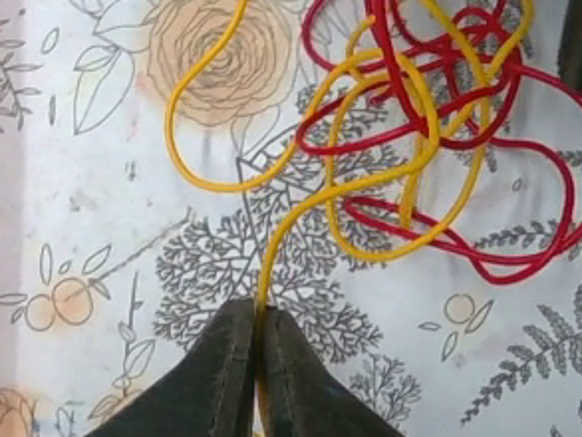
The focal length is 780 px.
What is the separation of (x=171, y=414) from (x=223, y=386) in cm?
1.1

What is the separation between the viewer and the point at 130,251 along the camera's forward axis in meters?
0.207

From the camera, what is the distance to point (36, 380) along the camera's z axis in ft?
0.689

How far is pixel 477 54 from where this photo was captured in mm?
189

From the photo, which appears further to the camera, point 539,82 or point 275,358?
point 539,82

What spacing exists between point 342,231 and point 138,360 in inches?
2.53

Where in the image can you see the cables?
(432,104)

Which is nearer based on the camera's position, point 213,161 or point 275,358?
point 275,358

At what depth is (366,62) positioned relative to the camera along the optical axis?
19.8 centimetres

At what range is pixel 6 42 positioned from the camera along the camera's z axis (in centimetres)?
21.3

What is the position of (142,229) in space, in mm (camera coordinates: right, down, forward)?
(-40, 3, 206)

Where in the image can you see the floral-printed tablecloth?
[84,203]

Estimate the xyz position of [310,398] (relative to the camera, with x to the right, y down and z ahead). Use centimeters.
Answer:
(0.2, 2.2, 9.6)

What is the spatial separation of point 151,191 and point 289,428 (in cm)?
12.5

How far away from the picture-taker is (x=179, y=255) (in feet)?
0.672

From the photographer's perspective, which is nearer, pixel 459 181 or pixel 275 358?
pixel 275 358

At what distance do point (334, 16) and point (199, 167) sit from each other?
0.171 ft

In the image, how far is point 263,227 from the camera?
0.202 meters

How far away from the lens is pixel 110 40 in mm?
209
